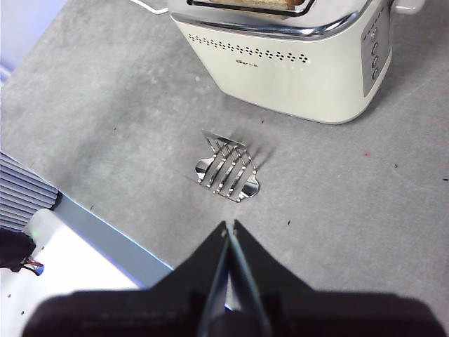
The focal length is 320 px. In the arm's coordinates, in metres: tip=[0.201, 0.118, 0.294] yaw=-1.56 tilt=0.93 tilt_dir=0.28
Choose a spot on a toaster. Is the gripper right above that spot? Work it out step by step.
Toaster: pixel (295, 62)
Spot straight below the gripper: (313, 311)
Gap right in the image ≈ 0.024 m (measured parallel to the ground, though from here the point appears left of the landing spot)
Gap up in the image ≈ 0.228 m
Image right, in the arm's axes = (cos(yaw), sin(yaw)) = (cos(-1.56), sin(-1.56)) = (0.011, -1.000)
Image up, in the arm's axes = (-sin(yaw), cos(yaw)) = (1.000, 0.011)
Move = gap right × image right + gap up × image up = 0.024 × (0.011, -1.000) + 0.228 × (1.000, 0.011) = (0.228, -0.021) m
New position = tip + move = (0.201, 0.118) + (0.228, -0.021) = (0.429, 0.097) m
Distance to move = √(0.228² + (-0.021)²) = 0.229 m
Lined up (within 0.02 m)? 0.229 ≥ 0.02, so no
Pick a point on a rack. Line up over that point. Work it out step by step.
Rack: pixel (226, 169)
Spot straight below the gripper: (313, 311)
Gap right in the image ≈ -0.104 m
Gap up in the image ≈ 0.198 m
Image right, in the arm's axes = (cos(yaw), sin(yaw)) = (cos(-1.56), sin(-1.56)) = (0.011, -1.000)
Image up, in the arm's axes = (-sin(yaw), cos(yaw)) = (1.000, 0.011)
Move = gap right × image right + gap up × image up = -0.104 × (0.011, -1.000) + 0.198 × (1.000, 0.011) = (0.197, 0.106) m
New position = tip + move = (0.201, 0.118) + (0.197, 0.106) = (0.398, 0.224) m
Distance to move = √(0.197² + 0.106²) = 0.224 m
Lined up before the move (within 0.02 m)? 0.224 ≥ 0.02, so no
